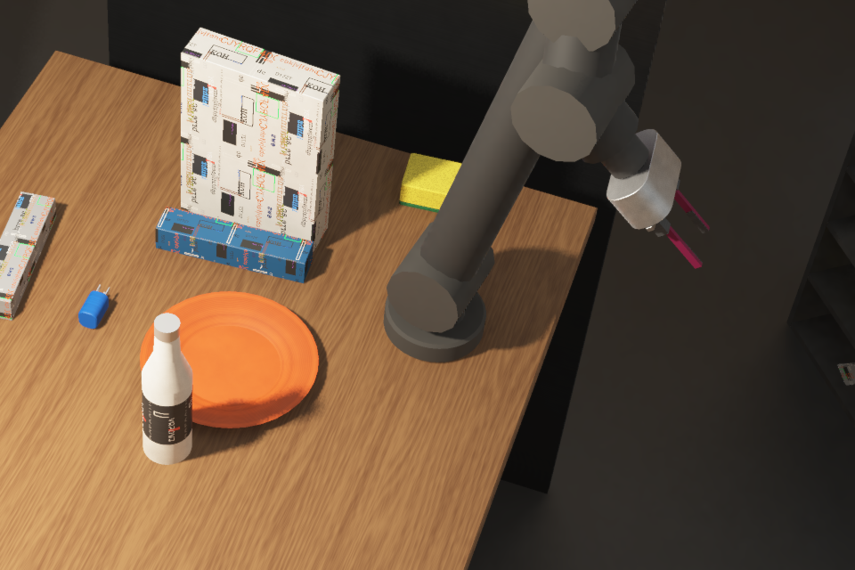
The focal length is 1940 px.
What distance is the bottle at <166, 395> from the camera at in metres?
Roughly 2.28 m.
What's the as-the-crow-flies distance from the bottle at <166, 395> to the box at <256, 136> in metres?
Roughly 0.41 m.
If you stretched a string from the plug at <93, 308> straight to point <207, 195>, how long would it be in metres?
Roughly 0.24 m.
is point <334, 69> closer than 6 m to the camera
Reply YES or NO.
YES.
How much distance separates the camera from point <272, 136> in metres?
Roughly 2.51 m.
